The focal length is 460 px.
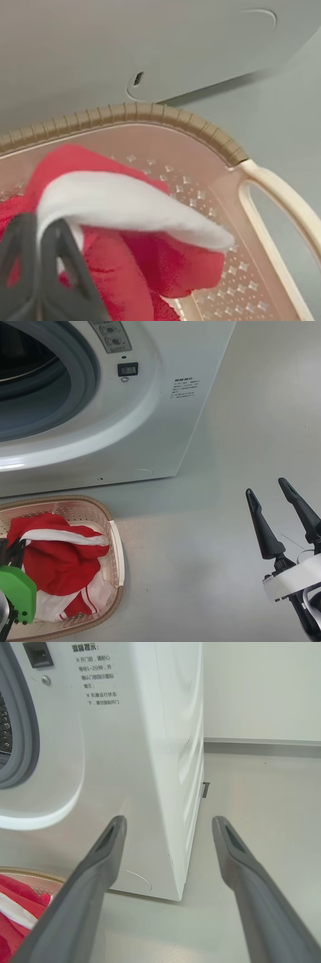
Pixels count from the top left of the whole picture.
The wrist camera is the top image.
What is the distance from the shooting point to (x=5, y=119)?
0.296 m

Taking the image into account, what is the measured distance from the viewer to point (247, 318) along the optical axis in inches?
11.12

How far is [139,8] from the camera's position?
24.7 cm

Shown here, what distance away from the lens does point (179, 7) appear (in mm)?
267

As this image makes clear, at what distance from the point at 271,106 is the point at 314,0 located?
0.113m

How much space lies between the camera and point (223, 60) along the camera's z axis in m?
0.380

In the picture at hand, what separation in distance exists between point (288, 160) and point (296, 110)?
1.96 inches

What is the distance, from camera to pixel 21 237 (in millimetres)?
90

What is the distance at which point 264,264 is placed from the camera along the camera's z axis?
0.253m

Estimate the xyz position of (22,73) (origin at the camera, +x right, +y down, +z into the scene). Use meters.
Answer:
(-0.078, -0.049, 0.252)

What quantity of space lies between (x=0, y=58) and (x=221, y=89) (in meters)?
0.249

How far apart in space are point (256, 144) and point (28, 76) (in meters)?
0.230

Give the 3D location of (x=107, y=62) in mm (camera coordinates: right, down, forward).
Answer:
(-34, -60, 289)

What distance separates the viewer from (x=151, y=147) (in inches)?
10.61
